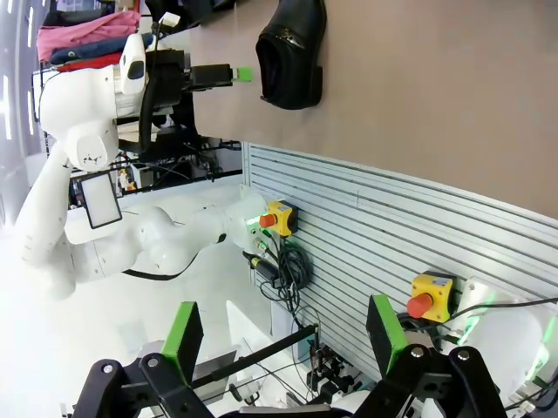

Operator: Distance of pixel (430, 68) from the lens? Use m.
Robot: From the lens, pixel (430, 68) is about 0.352 m away.
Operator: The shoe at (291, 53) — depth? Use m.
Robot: The depth of the shoe at (291, 53) is 0.456 m.
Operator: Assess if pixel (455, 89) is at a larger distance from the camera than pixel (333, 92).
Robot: nope
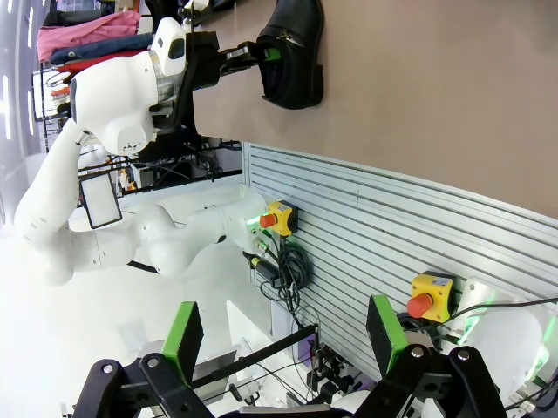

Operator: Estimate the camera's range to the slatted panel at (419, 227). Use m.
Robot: The photo places the slatted panel at (419, 227) at a depth of 0.583 m.
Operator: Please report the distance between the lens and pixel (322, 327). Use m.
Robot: The z-distance from the camera to pixel (322, 327) is 0.921 m.
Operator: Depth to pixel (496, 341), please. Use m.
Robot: Measured from the camera, pixel (496, 341) is 0.419 m away.
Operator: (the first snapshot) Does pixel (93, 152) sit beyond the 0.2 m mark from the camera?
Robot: yep
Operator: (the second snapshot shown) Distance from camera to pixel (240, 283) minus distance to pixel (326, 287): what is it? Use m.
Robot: From the viewpoint, pixel (240, 283) is farther than pixel (326, 287) by approximately 0.522 m.
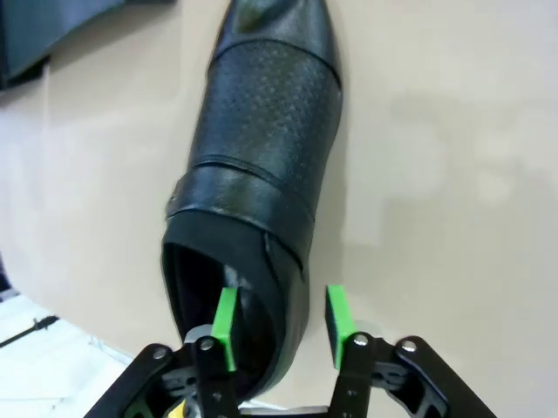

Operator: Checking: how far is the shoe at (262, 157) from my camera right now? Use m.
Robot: From where the picture was taken, the shoe at (262, 157) is about 0.141 m away.
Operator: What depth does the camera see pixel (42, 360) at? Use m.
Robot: Relative to the camera, pixel (42, 360) sits at a depth of 0.615 m.
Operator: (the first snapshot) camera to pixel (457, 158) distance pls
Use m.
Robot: The depth at pixel (457, 158) is 0.358 m.
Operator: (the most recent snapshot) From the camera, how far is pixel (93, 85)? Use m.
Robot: Seen from the camera, pixel (93, 85) lies at a depth of 0.260 m.
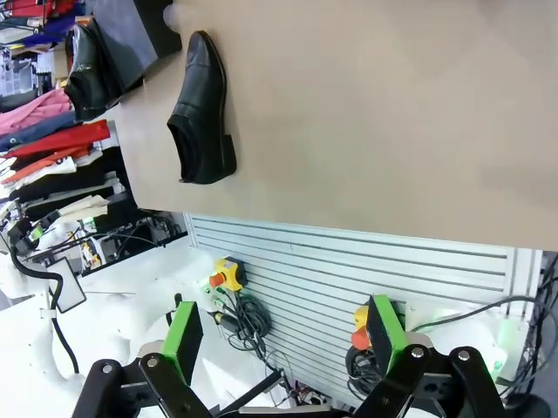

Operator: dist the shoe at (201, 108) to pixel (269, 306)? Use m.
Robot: The distance separating the shoe at (201, 108) and pixel (269, 306) is roughly 0.611 m.
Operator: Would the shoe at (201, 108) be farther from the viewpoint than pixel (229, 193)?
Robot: nope
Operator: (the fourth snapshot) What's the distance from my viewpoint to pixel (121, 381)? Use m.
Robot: Along the camera's viewing axis, pixel (121, 381) is 0.085 m out.
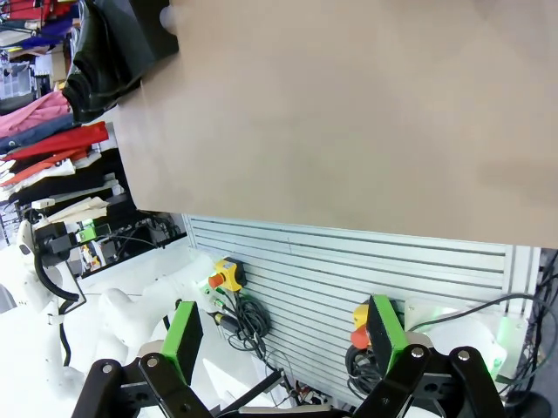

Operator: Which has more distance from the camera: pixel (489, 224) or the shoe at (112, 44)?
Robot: Seen from the camera, of the shoe at (112, 44) and pixel (489, 224) the further one is the shoe at (112, 44).
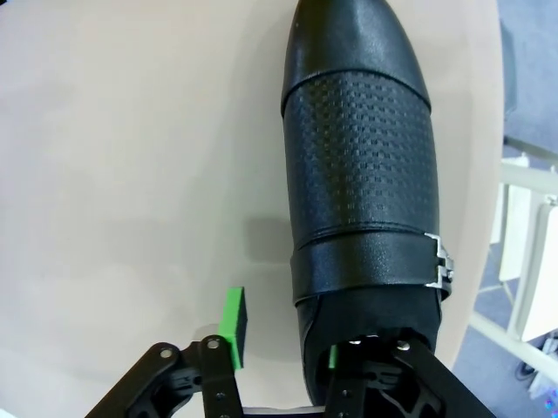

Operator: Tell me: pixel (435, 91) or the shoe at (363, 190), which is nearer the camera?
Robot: In the depth comparison of pixel (435, 91) and the shoe at (363, 190), the closer one is the shoe at (363, 190).
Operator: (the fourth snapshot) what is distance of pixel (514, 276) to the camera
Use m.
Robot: Judging by eye, pixel (514, 276) is 0.392 m from the camera.
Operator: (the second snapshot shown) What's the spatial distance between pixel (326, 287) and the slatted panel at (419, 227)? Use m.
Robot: A straight line from pixel (326, 287) to the slatted panel at (419, 227) would be 0.372 m long.
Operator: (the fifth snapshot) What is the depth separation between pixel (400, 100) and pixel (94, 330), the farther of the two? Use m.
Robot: Relative to the camera, pixel (94, 330) is deeper than pixel (400, 100) by 0.674 m.
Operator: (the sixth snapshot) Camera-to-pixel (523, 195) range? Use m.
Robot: The range from the camera to pixel (523, 195) is 0.652 m.
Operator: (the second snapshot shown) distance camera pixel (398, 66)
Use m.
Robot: Judging by eye, pixel (398, 66) is 0.390 m from the camera.
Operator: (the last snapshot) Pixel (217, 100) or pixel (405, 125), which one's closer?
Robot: In the comparison between pixel (405, 125) and pixel (217, 100), the closer to the camera is pixel (405, 125).
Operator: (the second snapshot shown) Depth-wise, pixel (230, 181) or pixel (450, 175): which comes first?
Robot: Between pixel (230, 181) and pixel (450, 175), the lens is nearest to pixel (450, 175).
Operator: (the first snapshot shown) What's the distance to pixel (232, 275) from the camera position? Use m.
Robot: The distance from the camera to pixel (232, 275) is 1.377 m.
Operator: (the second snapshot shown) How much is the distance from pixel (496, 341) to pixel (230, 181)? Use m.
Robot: The Euclidean distance from pixel (496, 341) to pixel (230, 181) measures 1.122 m.
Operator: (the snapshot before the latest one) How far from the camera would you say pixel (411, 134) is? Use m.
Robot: The distance from the camera to pixel (411, 134) is 0.326 m.
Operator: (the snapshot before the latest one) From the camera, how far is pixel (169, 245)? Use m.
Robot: From the lens, pixel (169, 245) is about 1.303 m away.
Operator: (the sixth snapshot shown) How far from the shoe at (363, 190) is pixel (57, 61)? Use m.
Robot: Going straight from pixel (57, 61) to the shoe at (363, 190) covers 0.223 m.
